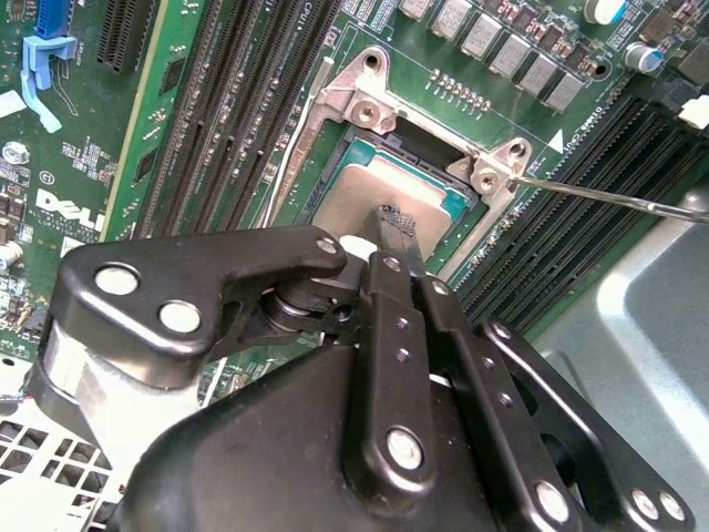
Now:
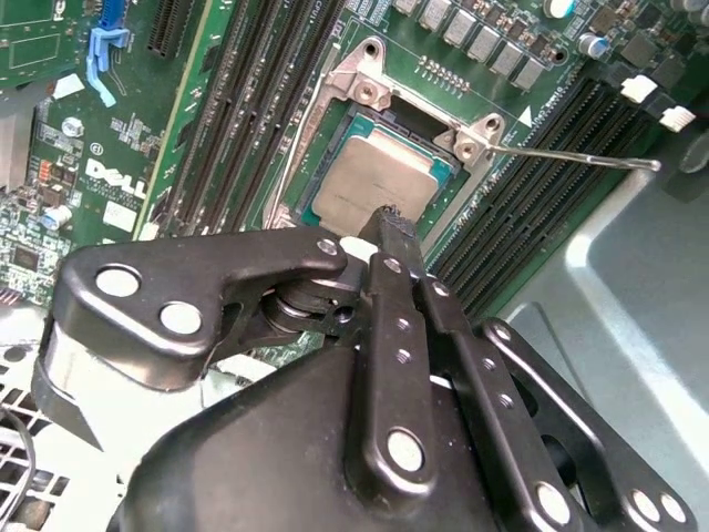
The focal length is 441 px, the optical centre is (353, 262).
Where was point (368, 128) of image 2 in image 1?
[368, 154]
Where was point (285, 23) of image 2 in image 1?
[266, 30]
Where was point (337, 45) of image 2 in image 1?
[330, 57]
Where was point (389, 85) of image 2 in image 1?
[394, 105]
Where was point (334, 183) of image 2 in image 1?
[328, 217]
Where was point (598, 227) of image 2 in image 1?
[637, 266]
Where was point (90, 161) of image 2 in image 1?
[40, 191]
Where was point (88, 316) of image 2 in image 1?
on the gripper
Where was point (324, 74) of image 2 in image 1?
[314, 92]
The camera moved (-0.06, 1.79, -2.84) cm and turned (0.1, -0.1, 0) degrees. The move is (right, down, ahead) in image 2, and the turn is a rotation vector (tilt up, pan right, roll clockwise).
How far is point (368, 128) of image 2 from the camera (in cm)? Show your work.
Same point in image 1: (368, 154)
Lens distortion: small
Without the rotation = (368, 154) rotated by (-0.1, 0.1, 0) degrees = (369, 155)
Disparity in y = 155 − 128 = 27 px
Pixels from centre = 155 − 262 = -107 px
Depth = (focal length × move down − pixels from centre × move ahead) / disparity = (441 × 1.79 − (-107) × (-2.84)) / 27 = (789.39 − 303.88) / 27 = 485.51 / 27 = 18.0 cm
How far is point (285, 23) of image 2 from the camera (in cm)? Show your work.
Same point in image 1: (266, 30)
Lens distortion: small
Without the rotation = (266, 30) rotated by (-0.1, 0.1, 0) degrees = (267, 31)
Disparity in x = 267 − 285 = -18 px
Pixels from centre = 267 − 353 = -86 px
Depth = (focal length × move right − pixels from centre × move ahead) / disparity = (441 × (-0.06) − (-86) × (-2.84)) / (-18) = (-26.46 − 244.24) / (-18) = -270.7 / (-18) = 15.0 cm
